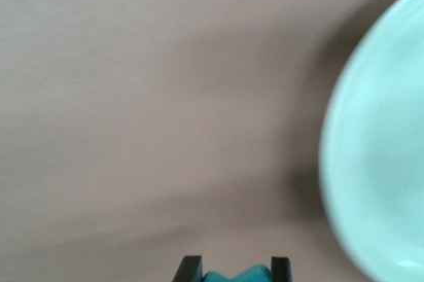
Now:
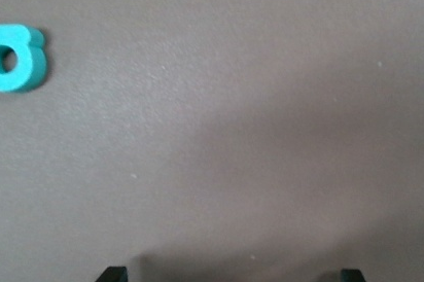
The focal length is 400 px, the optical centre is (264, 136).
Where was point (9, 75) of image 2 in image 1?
out of view
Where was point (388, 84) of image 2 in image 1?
[190, 252]
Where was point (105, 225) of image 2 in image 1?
out of view
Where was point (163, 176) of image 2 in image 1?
out of view
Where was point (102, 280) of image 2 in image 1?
on the gripper
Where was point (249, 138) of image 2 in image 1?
[93, 268]
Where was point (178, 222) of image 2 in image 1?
out of view
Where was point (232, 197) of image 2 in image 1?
out of view
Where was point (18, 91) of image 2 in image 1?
out of view
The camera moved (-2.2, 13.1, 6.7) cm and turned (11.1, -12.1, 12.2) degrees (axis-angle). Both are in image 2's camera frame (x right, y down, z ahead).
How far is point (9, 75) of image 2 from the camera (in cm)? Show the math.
In image 1: out of view, so can't triangulate
Estimated depth ≈ 14.6 cm
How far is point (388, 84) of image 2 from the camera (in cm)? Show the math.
In image 1: (190, 252)
Lens distortion: small
Corrected for the turn = (190, 252) rotated by (-11.1, 12.1, -12.2) degrees = (309, 345)
Disparity in y = 345 − 84 = 261 px
Pixels from centre = 345 − 136 = 209 px
Depth = (focal length × move down − pixels from centre × move ahead) ÷ disparity = (400 × 13.1 − 209 × 6.7) ÷ 261 = (5240 − 1400.3) ÷ 261 = 3839.7 ÷ 261 = 14.7 cm
